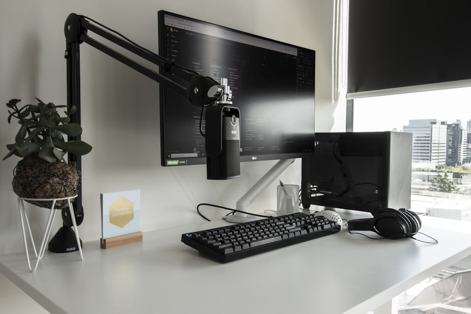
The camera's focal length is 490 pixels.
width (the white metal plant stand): 0.13 m.
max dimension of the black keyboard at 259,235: 0.35 m.
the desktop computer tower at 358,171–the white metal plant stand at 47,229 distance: 0.92 m.
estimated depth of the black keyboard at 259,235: 1.11 m.
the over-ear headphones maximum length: 0.18 m.
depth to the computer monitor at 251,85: 1.38 m.
